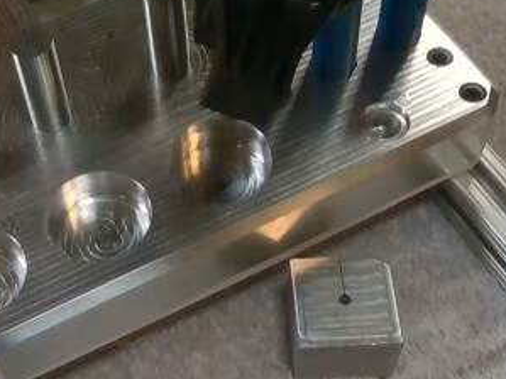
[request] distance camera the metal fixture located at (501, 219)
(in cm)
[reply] 41.9cm
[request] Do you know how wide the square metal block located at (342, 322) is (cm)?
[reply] 4.0cm
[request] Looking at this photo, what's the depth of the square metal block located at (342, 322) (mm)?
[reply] 392mm
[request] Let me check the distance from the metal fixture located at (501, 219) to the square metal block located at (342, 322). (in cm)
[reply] 8.4cm
